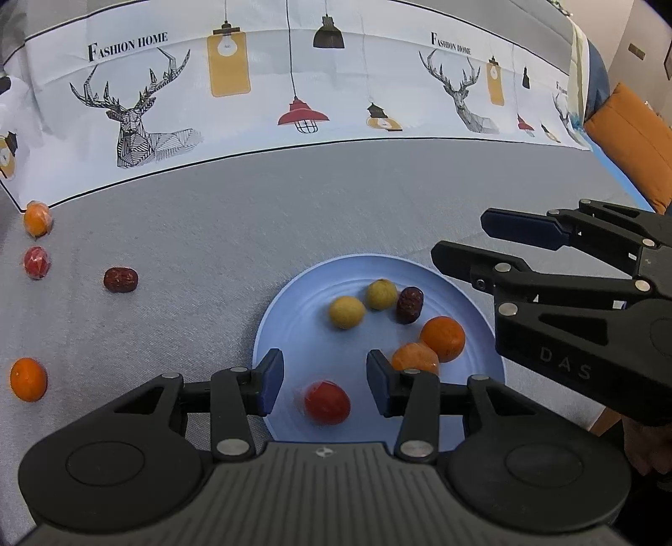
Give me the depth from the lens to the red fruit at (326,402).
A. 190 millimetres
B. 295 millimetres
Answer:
A
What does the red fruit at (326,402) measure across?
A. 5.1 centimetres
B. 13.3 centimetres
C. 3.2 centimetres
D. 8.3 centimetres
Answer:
C
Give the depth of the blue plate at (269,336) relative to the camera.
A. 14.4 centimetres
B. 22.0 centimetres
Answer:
B
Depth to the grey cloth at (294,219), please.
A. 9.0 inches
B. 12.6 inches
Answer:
B
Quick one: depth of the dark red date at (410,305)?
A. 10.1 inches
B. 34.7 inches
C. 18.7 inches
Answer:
A
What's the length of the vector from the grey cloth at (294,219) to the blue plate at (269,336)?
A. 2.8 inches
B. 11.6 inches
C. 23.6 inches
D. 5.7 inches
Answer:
D
